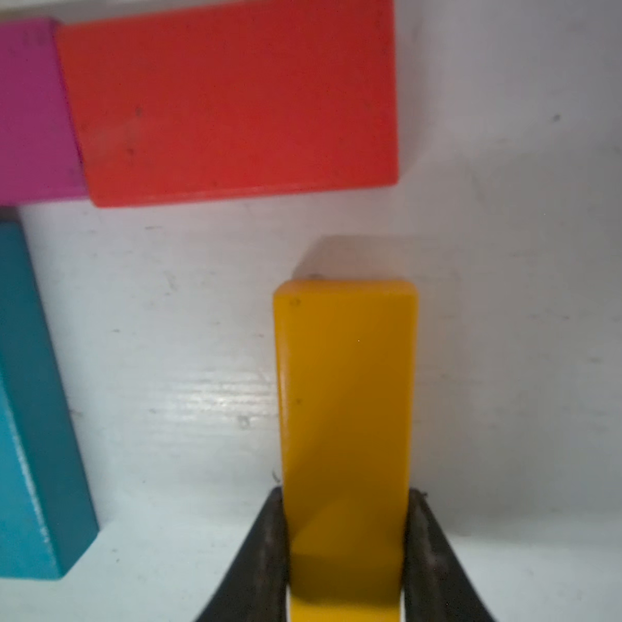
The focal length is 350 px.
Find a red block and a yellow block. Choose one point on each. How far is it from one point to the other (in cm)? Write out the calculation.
Red block: at (226, 100), depth ~ 6.4 cm
Yellow block: at (347, 452), depth ~ 7.5 cm
Difference in the image plane ~ 6.9 cm
Depth difference = 7.5 - 6.4 = 1.1 cm
Distance = sqrt(difference in the image plane**2 + depth difference**2) = sqrt(6.9**2 + 1.1**2) = 7.0 cm
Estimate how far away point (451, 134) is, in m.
0.072
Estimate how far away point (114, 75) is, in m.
0.064
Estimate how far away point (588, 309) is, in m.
0.079
